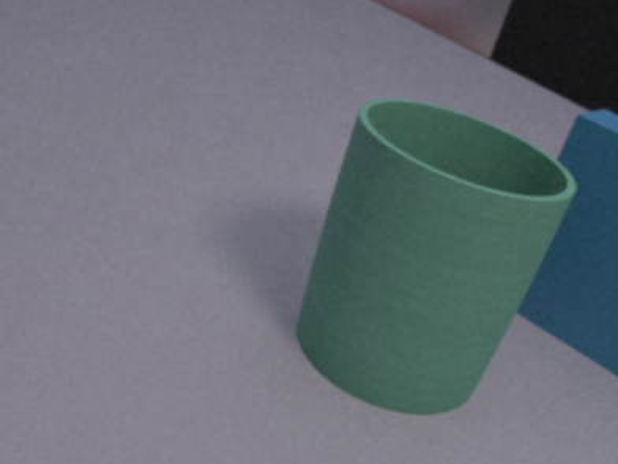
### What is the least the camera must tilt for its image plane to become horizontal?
approximately 64 deg

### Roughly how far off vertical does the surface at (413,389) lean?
approximately 3 deg

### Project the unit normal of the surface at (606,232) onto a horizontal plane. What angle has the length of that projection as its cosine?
approximately 0 deg

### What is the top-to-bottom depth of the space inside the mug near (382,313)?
approximately 88 millimetres

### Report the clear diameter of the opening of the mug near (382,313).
approximately 75 millimetres

